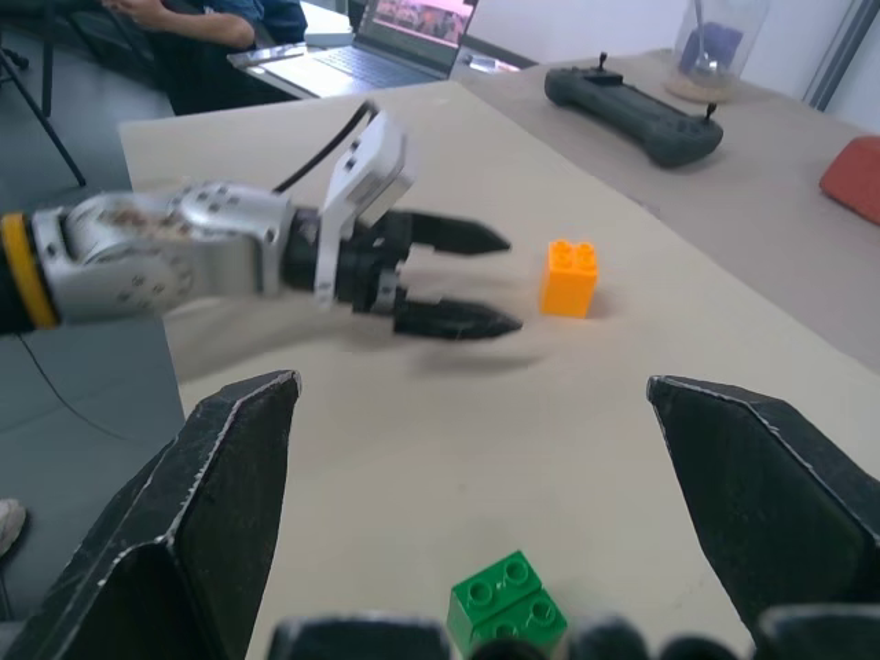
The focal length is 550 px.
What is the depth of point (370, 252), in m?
0.302
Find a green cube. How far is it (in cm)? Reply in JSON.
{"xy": [497, 597], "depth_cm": 19.7}
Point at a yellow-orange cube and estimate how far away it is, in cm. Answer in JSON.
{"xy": [572, 267], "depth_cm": 34.6}
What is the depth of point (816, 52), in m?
0.837
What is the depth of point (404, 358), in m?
0.327
